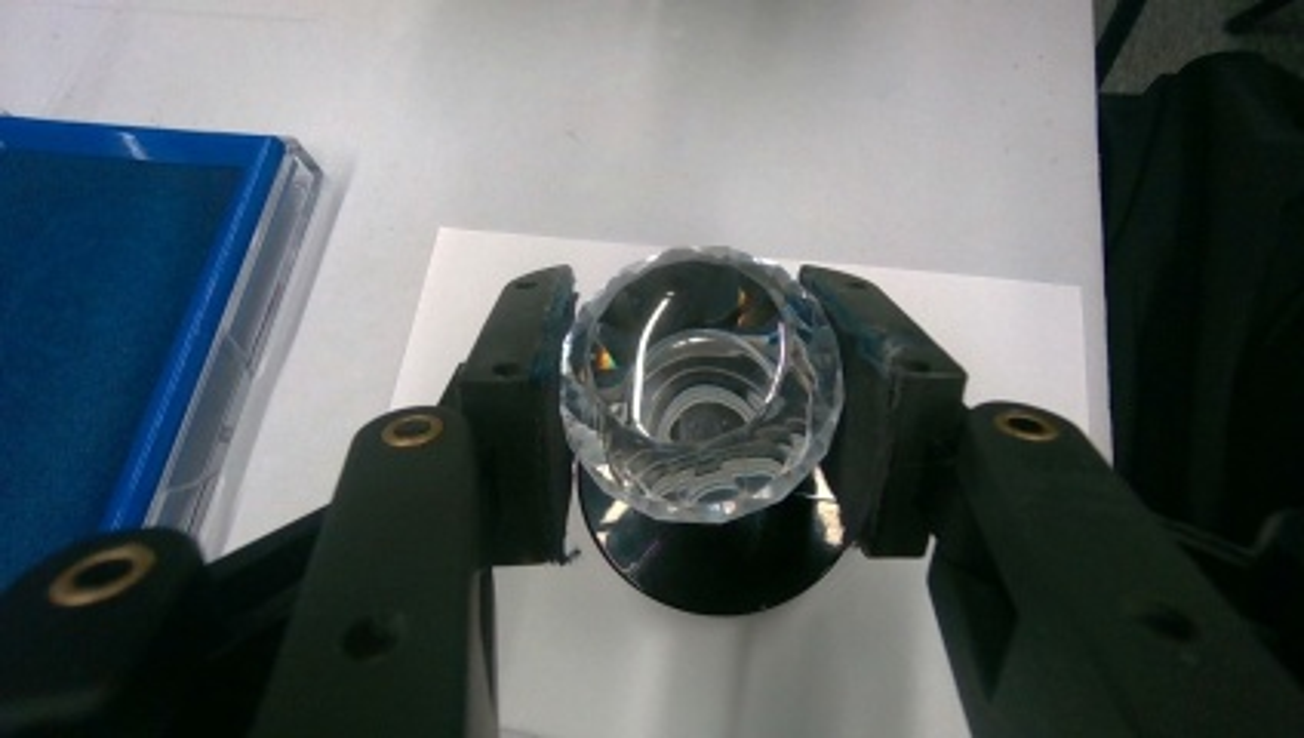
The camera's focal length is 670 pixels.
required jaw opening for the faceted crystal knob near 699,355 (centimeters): 3.8
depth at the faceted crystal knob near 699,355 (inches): 3.7
